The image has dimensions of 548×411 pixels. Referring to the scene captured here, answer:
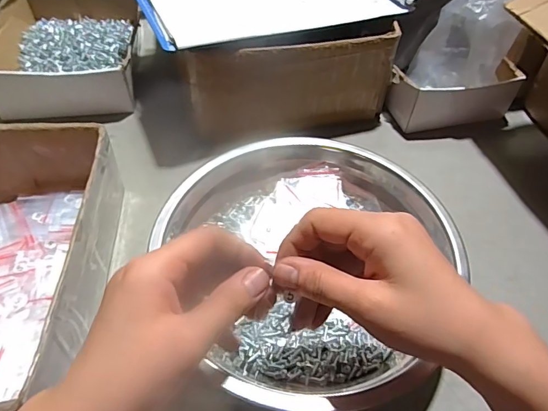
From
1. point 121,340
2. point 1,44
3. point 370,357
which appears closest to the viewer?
point 121,340

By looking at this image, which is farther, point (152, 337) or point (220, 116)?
point (220, 116)

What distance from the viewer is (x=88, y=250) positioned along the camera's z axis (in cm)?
34.3

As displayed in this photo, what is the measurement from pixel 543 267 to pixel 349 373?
0.244 meters

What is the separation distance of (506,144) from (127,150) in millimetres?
484

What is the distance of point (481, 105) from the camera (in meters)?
0.532

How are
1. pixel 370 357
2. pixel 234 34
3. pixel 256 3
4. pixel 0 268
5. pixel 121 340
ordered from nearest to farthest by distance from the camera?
pixel 121 340 < pixel 370 357 < pixel 0 268 < pixel 234 34 < pixel 256 3

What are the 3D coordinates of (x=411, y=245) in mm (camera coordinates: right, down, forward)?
(75, 22, 230)

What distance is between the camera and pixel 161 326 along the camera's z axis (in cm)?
22.5

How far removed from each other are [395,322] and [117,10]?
0.669 meters

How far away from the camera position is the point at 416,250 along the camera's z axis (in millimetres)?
229

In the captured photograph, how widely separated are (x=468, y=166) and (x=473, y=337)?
337mm

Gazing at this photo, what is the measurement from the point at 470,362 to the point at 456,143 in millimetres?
381

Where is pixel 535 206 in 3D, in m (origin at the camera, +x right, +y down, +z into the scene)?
(0.305, 0.001, 0.480)

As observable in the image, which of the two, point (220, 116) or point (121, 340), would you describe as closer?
point (121, 340)

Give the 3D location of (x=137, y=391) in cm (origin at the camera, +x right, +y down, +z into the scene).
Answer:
(-6.5, 9.0, 21.6)

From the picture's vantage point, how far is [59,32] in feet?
2.028

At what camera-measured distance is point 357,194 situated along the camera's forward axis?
0.423 metres

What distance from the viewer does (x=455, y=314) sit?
0.729ft

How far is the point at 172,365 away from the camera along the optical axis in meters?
0.220

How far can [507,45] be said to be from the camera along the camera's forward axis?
49.6cm

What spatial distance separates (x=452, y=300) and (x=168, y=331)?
0.489ft

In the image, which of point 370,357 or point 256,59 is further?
point 256,59
